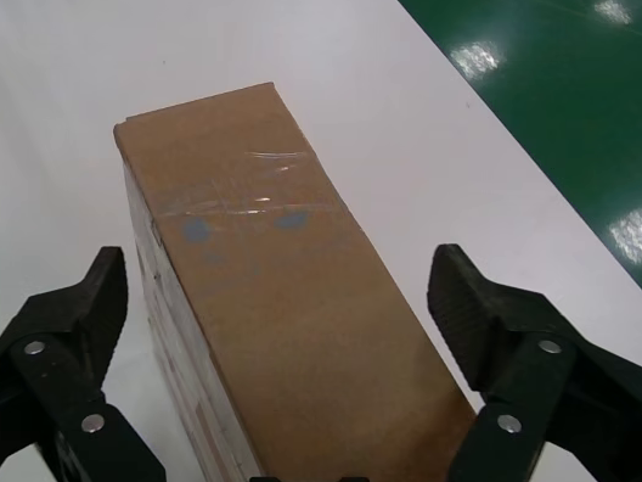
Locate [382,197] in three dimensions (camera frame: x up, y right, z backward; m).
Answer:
(0.034, 0.047, -0.431)

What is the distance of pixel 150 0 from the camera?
1.573ft

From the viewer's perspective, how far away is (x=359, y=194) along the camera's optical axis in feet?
1.41

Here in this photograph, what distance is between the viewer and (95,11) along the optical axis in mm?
463

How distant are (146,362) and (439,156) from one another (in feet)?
0.94

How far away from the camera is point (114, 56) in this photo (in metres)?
0.45

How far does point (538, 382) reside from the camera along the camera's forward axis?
0.326ft

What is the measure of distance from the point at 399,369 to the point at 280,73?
15.09 inches

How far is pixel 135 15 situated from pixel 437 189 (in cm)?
31.2

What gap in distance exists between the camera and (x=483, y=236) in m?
0.43

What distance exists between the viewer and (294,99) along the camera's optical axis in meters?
0.46

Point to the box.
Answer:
(287,296)

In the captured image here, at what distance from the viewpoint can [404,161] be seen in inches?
17.72

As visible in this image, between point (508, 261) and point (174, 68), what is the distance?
0.32 meters

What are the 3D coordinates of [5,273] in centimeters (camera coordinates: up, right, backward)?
(-2.3, -22.3, -34.8)
